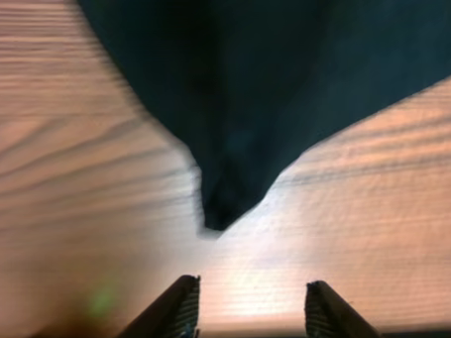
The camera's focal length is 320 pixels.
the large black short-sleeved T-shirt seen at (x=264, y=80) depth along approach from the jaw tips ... 3.7 in
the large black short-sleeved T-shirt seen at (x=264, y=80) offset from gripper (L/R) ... right by 0.2 in
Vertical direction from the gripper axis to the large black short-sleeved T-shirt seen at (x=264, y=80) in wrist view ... up
